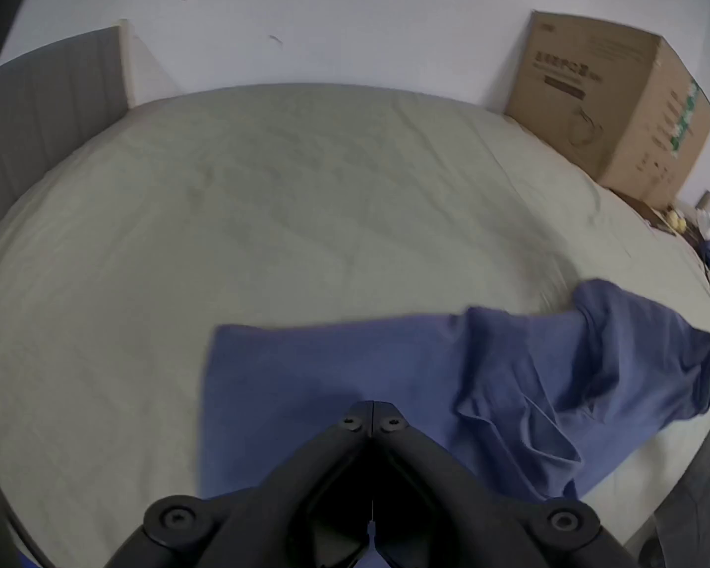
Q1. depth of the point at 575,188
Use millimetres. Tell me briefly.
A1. The camera is separated from the point at 575,188 by 456 millimetres.

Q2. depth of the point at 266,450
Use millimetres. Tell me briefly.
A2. The camera is separated from the point at 266,450 by 130 millimetres.

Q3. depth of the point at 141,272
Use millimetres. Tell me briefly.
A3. The camera is separated from the point at 141,272 by 212 millimetres.

